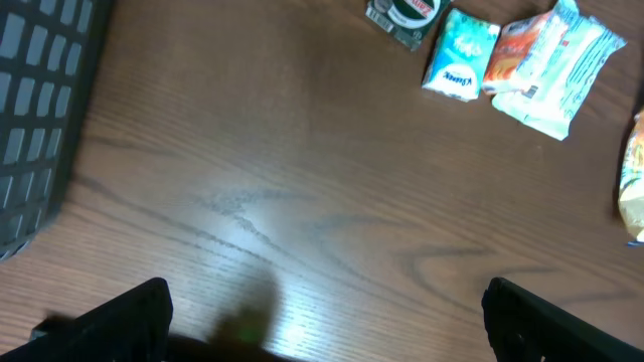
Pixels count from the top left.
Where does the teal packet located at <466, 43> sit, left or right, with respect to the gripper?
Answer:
right
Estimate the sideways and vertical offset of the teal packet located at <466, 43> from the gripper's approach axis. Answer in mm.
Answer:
right 138; up 54
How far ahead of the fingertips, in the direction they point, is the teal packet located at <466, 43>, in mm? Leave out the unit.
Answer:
271
